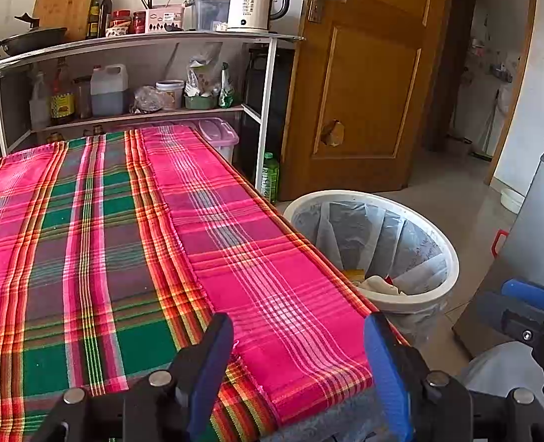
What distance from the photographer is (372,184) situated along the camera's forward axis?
1555mm

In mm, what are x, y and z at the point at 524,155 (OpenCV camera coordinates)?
(1918, -548, 1723)

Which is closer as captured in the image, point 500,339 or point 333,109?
point 500,339

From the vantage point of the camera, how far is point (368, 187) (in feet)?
5.105

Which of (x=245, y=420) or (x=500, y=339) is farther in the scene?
(x=500, y=339)

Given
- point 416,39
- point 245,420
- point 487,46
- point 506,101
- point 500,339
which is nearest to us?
point 245,420

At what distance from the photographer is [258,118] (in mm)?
1117

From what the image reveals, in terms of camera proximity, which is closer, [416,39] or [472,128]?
[416,39]

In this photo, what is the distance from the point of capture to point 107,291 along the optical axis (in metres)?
0.202

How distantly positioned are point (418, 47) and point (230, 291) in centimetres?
151.6

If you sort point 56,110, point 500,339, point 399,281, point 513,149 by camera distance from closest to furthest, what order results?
point 399,281
point 500,339
point 56,110
point 513,149

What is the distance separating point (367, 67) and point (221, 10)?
2.165 ft

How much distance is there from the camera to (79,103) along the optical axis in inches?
41.56

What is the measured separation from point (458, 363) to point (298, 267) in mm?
777

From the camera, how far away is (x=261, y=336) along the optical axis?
0.182 meters

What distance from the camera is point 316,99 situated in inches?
46.83

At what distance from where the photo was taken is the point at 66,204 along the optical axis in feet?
0.987

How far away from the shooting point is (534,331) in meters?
0.090

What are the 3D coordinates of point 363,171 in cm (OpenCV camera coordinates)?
(46.0, -25.3, 148.8)

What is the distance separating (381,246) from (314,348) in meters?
0.347

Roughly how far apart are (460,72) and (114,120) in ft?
9.497

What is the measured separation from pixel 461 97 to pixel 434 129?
22.79 inches

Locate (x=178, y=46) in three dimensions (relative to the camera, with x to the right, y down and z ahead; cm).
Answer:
(-44.2, -80.4, 120.5)
